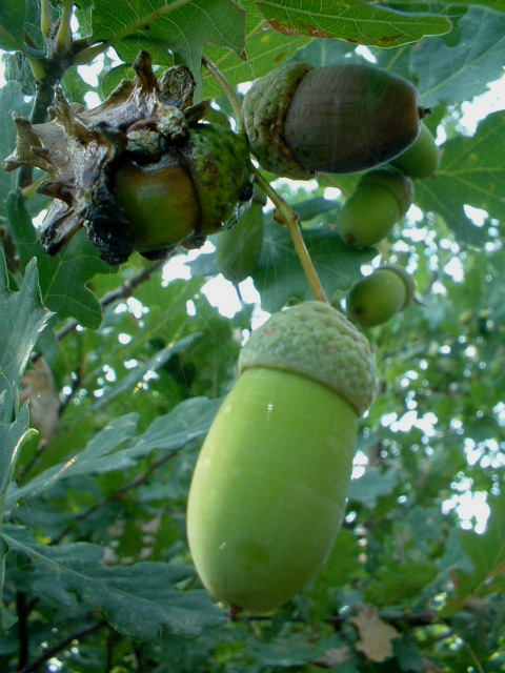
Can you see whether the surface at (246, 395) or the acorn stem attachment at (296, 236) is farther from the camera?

The acorn stem attachment at (296, 236)

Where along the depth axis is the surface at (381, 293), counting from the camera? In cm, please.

19.9 cm

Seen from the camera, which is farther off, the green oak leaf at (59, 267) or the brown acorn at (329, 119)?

The green oak leaf

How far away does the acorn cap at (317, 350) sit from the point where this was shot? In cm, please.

14.3 cm

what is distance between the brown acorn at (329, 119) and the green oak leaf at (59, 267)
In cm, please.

6.4 cm

